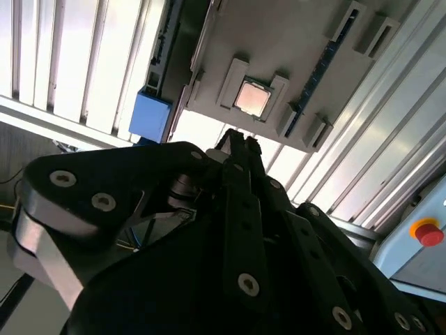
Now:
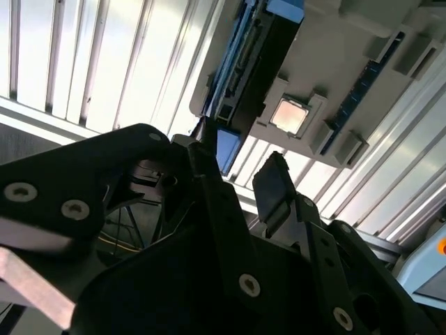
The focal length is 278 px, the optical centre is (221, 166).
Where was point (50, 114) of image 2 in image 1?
[17, 100]
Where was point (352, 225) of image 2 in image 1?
[325, 211]
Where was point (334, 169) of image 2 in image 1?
[304, 154]
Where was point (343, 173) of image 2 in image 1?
[314, 157]
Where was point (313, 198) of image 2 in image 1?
[285, 184]
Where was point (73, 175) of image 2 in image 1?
on the gripper
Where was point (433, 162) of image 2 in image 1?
[404, 143]
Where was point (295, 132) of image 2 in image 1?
[258, 114]
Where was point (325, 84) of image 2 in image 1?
[287, 65]
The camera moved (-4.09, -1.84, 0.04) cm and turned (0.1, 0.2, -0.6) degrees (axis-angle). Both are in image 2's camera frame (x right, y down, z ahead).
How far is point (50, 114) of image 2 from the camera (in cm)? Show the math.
Same point in image 1: (17, 100)
Lens distortion: small
Corrected for the turn = (17, 100) rotated by (-0.1, -0.2, 0.6) degrees = (16, 98)
Disparity in x = 16 - 50 = -34 px
Pixels from centre = 16 - 221 = -205 px
Depth = (focal length * move right - pixels from centre * move ahead) / disparity = (278 * (-4.09) - (-205) * 0.04) / (-34) = (-1137.02 - (-8.2)) / (-34) = -1128.82 / (-34) = 33.2 cm
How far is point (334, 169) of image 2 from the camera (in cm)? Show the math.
Same point in image 1: (304, 154)
Lens distortion: small
Corrected for the turn = (304, 154) rotated by (-0.1, -0.2, 0.6) degrees = (303, 155)
Disparity in x = 303 - 334 = -31 px
Pixels from centre = 303 - 221 = 82 px
Depth = (focal length * move right - pixels from centre * move ahead) / disparity = (278 * (-4.09) - 82 * 0.04) / (-31) = (-1137.02 - 3.28) / (-31) = -1140.3 / (-31) = 36.8 cm
